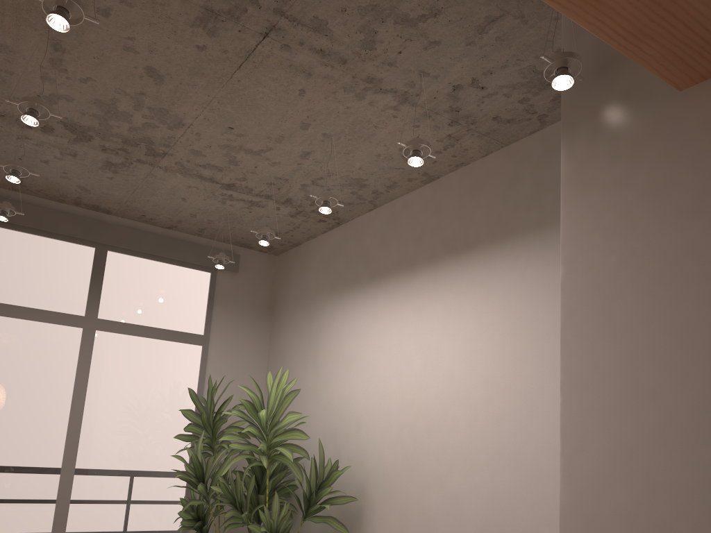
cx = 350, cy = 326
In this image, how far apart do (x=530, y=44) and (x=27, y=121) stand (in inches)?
88.9

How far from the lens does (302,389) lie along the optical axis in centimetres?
522

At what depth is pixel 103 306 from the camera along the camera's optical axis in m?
5.13

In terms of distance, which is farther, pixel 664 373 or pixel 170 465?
pixel 170 465

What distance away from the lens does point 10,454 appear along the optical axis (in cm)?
463

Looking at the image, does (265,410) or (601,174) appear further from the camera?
(265,410)

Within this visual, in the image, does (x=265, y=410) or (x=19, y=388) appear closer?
(x=265, y=410)

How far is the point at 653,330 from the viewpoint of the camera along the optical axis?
6.24 ft

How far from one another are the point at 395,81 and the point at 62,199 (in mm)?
3217

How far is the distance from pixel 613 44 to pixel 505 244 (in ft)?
5.81

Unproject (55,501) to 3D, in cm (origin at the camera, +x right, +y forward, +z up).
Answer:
(-229, 476, -136)

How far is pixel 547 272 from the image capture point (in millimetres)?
3197

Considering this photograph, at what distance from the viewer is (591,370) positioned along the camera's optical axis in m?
2.06

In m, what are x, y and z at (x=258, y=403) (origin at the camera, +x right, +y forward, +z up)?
(-0.61, 4.05, -0.51)

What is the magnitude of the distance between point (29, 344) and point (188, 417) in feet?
4.43

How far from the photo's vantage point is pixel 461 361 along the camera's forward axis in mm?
3635

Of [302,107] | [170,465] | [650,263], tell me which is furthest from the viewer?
[170,465]

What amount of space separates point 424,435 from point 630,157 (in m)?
2.20

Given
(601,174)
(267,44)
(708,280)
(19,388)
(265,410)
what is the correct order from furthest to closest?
1. (19,388)
2. (265,410)
3. (267,44)
4. (601,174)
5. (708,280)

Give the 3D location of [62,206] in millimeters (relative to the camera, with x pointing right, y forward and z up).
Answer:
(-2376, 5055, 986)

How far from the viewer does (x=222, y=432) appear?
501cm

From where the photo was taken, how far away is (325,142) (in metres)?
3.72

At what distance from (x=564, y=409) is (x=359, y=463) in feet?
7.94
